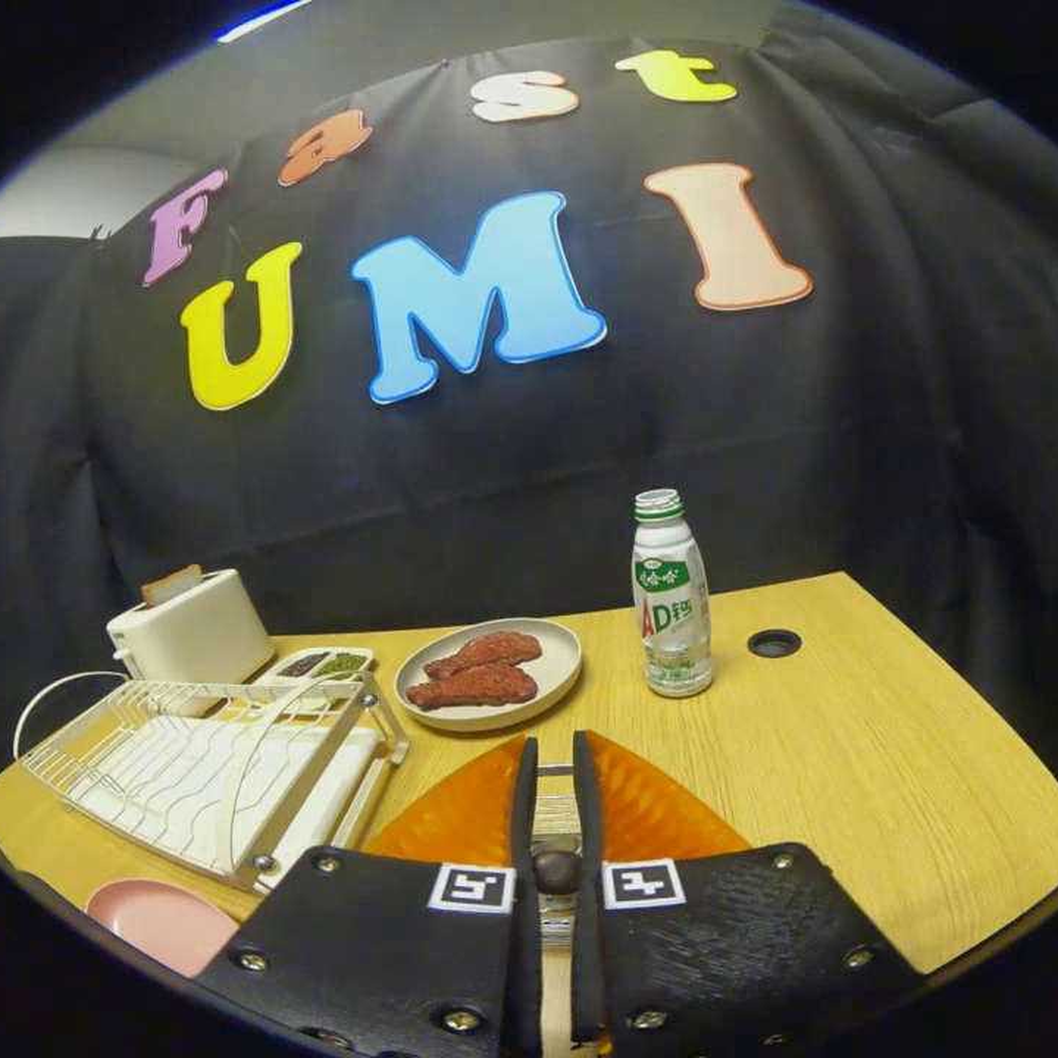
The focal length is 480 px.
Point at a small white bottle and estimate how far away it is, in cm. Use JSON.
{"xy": [672, 594], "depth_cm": 35.9}
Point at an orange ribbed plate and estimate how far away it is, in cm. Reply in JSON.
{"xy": [656, 817], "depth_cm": 8.8}
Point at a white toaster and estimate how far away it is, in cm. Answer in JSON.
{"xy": [194, 631], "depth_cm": 47.8}
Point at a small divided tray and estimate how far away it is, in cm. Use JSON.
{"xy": [322, 666], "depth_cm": 54.9}
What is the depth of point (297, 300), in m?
0.59
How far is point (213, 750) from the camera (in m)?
0.35
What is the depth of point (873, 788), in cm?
22.1
